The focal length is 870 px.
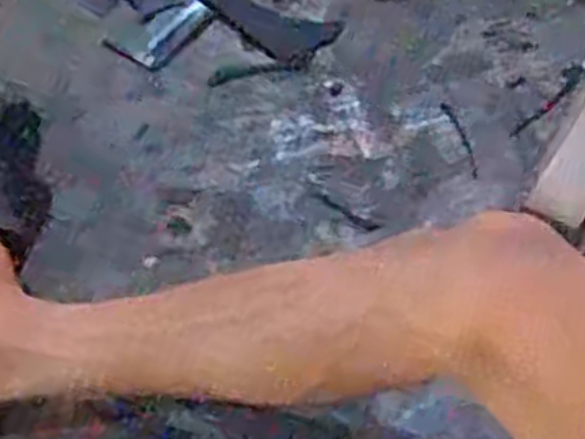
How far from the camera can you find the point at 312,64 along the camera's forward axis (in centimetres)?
88.5

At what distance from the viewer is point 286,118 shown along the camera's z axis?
84.9cm

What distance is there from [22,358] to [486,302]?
0.34 meters

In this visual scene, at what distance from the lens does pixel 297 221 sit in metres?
0.81

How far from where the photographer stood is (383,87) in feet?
2.82

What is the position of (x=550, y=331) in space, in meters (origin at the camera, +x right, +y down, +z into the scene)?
(0.157, 0.070, 0.525)

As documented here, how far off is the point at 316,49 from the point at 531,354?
0.47 m

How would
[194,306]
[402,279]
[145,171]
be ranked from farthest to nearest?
[145,171] > [194,306] > [402,279]

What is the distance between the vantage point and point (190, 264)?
0.80 meters

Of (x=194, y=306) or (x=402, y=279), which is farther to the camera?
(x=194, y=306)

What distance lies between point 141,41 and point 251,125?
6.59 inches

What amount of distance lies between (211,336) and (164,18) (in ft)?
1.40

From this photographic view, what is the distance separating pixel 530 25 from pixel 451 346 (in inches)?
17.77

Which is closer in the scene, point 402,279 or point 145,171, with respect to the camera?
point 402,279

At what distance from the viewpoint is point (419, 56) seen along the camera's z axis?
0.88 metres

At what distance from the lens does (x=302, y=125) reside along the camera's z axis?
2.774 feet

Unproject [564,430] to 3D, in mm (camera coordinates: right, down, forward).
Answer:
(161, 127, 513)

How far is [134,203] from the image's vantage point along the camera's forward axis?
31.97 inches

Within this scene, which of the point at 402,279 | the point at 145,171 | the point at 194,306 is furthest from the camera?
the point at 145,171

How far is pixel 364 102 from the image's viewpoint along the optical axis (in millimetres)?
850

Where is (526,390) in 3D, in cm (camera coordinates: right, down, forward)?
(14.0, 10.4, 52.2)

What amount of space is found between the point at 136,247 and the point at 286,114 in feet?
0.59
